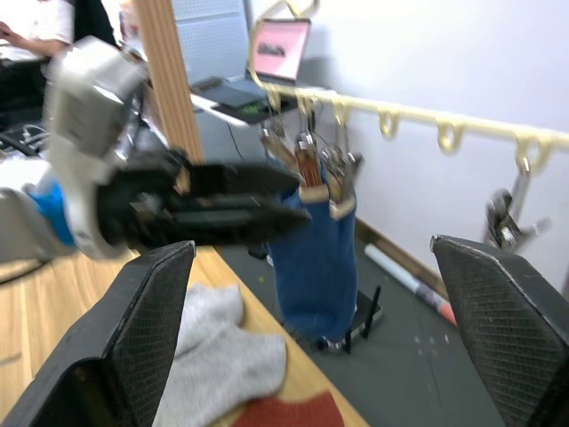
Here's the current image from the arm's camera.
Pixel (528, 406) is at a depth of 0.066 m.
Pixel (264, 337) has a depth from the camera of 0.370 m.
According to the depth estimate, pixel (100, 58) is 0.159 m from the camera.
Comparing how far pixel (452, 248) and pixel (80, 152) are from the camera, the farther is pixel (80, 152).
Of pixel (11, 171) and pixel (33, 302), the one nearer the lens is pixel (11, 171).
